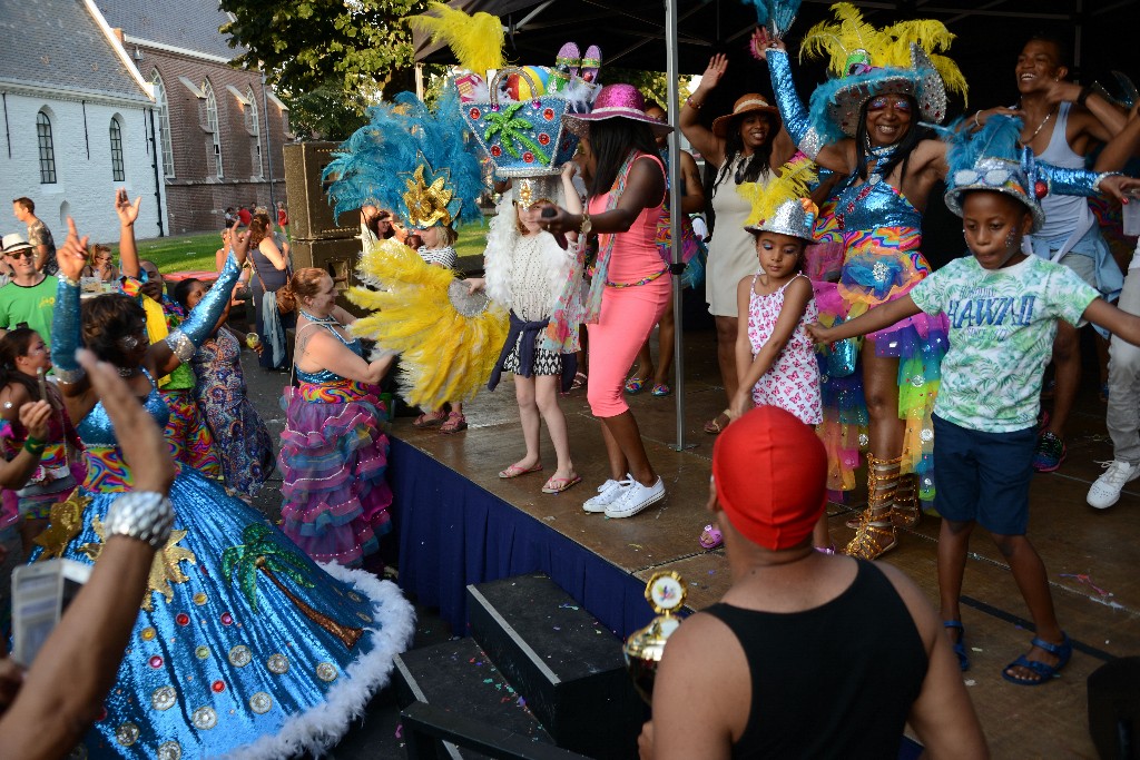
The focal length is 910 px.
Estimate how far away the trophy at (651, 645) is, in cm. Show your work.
Edge pixels: (676, 572), (635, 687)
Physical span: about 22.8 cm
Apparent span = sqrt((676 - 635)^2 + (687 - 572)^2) = 122 px
Depth = focal length * physical span / apparent span = 910 * 22.8 / 122 = 170.1 cm
